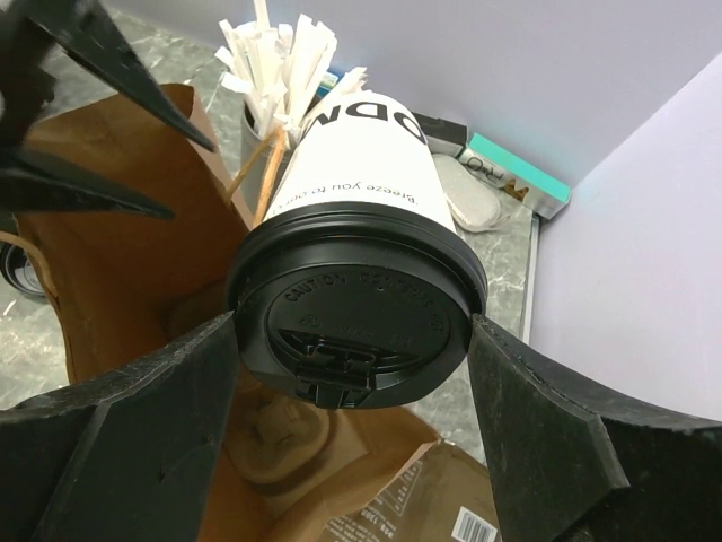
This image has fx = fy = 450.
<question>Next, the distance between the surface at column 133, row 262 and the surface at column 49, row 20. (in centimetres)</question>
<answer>25.4 centimetres or so.</answer>
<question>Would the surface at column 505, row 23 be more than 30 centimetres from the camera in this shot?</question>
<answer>yes</answer>
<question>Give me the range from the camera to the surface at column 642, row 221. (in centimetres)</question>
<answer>It's about 54.1 centimetres away.</answer>
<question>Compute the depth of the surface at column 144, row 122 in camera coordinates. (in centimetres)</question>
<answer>I'd say 27.4 centimetres.</answer>
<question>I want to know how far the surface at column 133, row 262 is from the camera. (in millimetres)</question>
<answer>About 372 millimetres.</answer>
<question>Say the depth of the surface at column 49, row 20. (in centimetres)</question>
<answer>Somewhere near 14.8 centimetres.</answer>
